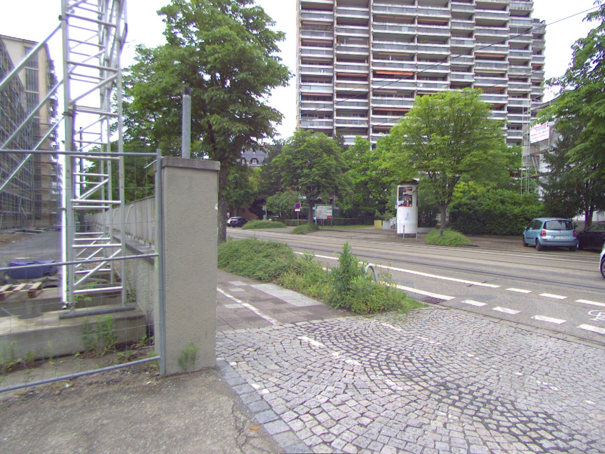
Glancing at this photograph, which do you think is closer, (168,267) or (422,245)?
(168,267)

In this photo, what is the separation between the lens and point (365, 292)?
6.59 metres

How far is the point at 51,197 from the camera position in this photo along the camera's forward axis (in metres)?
3.18

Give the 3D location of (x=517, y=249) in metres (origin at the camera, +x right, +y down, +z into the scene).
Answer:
(10.40, 1.04, 17.49)

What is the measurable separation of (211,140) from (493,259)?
12071 millimetres

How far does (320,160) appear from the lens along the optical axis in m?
38.9

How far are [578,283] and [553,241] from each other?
35.2 ft

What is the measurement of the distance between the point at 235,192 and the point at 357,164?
72.3 feet

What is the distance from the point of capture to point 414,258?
13348mm

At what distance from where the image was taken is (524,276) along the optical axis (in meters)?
9.49

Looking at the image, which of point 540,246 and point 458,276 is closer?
point 458,276

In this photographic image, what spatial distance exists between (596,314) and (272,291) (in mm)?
5837

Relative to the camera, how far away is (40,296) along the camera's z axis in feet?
18.4

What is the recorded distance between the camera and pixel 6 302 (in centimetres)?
537

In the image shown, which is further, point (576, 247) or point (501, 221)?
point (501, 221)

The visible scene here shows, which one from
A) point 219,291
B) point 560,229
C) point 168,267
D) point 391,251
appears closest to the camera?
point 168,267

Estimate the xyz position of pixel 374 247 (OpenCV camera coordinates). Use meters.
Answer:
(3.53, 0.96, 17.95)

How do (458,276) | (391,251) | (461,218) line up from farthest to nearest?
(461,218), (391,251), (458,276)

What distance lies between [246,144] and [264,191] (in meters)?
50.8

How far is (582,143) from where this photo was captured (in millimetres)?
17564

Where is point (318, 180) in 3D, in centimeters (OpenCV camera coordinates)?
(166, -462, 3855)

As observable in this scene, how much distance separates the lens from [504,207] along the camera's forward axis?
26.1m

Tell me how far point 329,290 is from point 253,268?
3.36 metres
